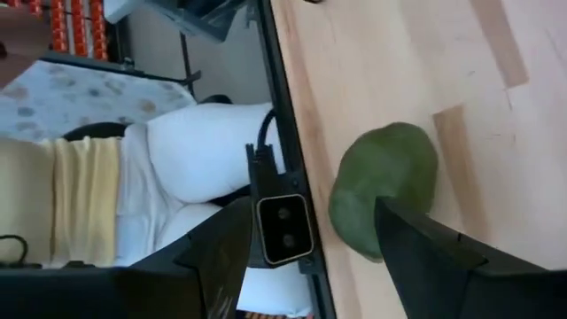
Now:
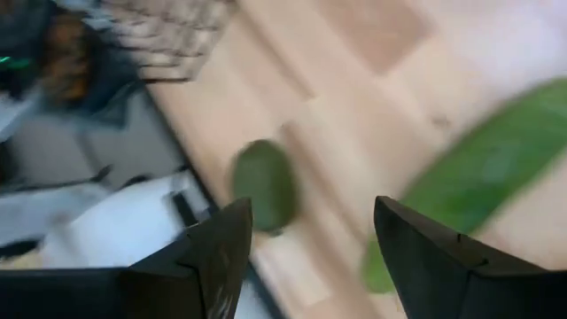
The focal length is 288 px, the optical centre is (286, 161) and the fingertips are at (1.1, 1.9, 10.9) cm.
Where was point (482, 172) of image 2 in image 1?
out of view
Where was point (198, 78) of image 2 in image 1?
[330, 2]
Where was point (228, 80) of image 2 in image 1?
[385, 22]
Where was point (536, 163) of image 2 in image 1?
out of view
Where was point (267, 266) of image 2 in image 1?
[338, 288]
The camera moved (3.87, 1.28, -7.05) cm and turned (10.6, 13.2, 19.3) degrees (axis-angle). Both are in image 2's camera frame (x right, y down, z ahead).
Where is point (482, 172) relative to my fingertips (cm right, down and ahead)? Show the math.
Match in image 1: out of view, so can't triangulate
Estimated depth ≈ 14.7 cm
Right of the camera ≈ 10.2 cm
Down from the camera ≈ 0.6 cm
From the fingertips = (right, down, depth) - fingertips = (10.2, 0.6, 14.7) - (1.1, 1.9, 10.9) = (9.1, -1.3, 3.8) cm
Is that point where the fingertips would close? no
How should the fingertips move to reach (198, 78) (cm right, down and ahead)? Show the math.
Match in image 1: (330, 2)
Lens distortion: small
Without the rotation = (330, 2) rotated by (-10.6, -13.2, -19.3) degrees = (221, 69)
Parallax in x = 221 - 198 = 23 px
Pixels from centre = 221 - 286 = -65 px
Depth = (focal length × move right - pixels from centre × move ahead) / parallax = (288 × 3.87 - (-65) × (-7.05)) / 23 = (1114.56 - 458.25) / 23 = 656.31 / 23 = 28.5 cm
Right of the camera = (x - centre x) × depth / focal length = (198 - 286) × 28.5 / 288 = -8.7 cm
Down from the camera = (y - centre y) × depth / focal length = (78 - 161) × 28.5 / 288 = -8.2 cm
From the fingertips = (right, down, depth) - fingertips = (-8.7, -8.2, 28.5) - (1.1, 1.9, 10.9) = (-9.8, -10.1, 17.6) cm
Is that point where the fingertips would close? no
